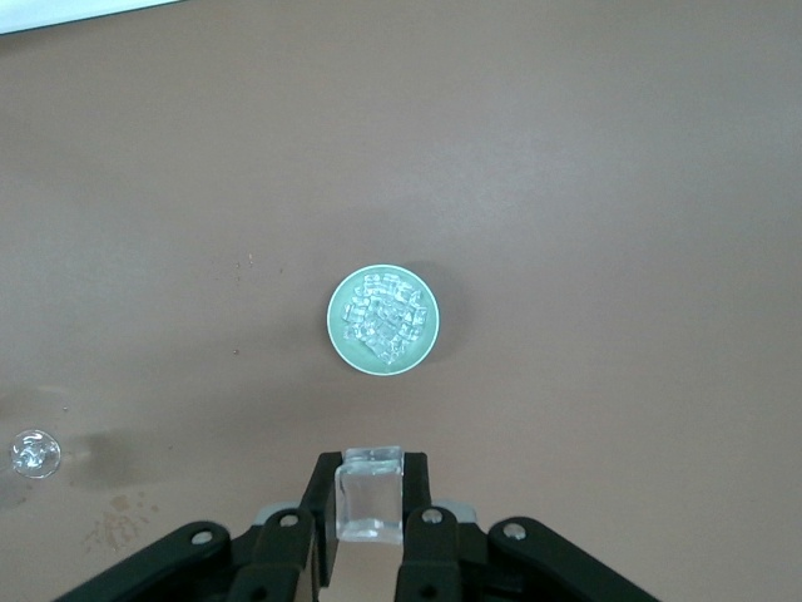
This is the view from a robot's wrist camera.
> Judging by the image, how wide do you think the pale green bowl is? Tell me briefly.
13.6 cm
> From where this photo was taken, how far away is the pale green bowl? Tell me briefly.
Maybe 60.7 cm.
